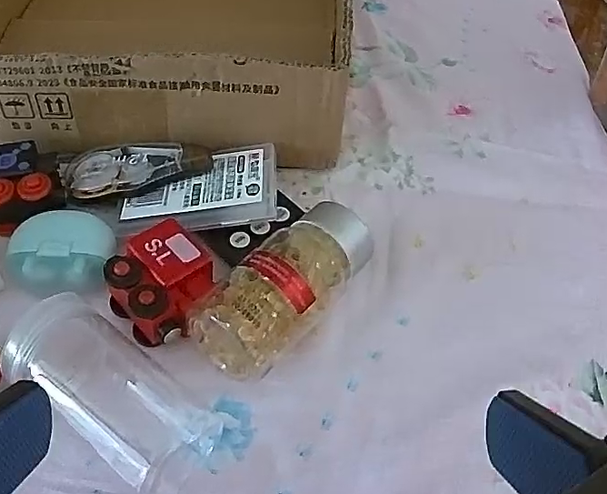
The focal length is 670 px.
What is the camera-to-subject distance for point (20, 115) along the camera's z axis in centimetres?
36.5

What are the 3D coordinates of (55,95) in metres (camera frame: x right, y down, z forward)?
(-0.138, -0.084, 0.355)

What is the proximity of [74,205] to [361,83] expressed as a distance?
214mm

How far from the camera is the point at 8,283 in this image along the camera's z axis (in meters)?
0.336

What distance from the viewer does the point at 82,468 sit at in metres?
0.279

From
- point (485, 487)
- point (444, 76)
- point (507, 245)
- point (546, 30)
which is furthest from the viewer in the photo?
point (546, 30)

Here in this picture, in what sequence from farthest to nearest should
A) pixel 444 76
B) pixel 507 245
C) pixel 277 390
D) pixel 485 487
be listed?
pixel 444 76, pixel 507 245, pixel 277 390, pixel 485 487

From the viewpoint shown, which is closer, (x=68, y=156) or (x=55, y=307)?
(x=55, y=307)

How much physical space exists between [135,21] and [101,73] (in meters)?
0.149

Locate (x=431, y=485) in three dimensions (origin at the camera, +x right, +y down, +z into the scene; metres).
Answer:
(0.058, 0.106, 0.287)

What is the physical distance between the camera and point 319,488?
0.284 metres

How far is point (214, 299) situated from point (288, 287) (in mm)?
34

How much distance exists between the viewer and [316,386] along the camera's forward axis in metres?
0.316

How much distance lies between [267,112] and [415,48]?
0.184 metres

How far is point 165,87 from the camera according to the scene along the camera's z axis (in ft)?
1.149

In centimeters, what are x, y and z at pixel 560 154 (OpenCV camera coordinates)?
(17.3, -6.1, 43.0)

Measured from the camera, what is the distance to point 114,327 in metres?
0.325

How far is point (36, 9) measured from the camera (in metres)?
0.477

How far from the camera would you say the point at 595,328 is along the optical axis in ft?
1.131

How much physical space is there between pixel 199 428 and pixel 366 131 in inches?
8.72

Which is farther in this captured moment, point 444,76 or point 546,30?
point 546,30

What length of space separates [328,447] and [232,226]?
12.4 cm

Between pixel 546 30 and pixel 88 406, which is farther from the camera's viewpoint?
pixel 546 30
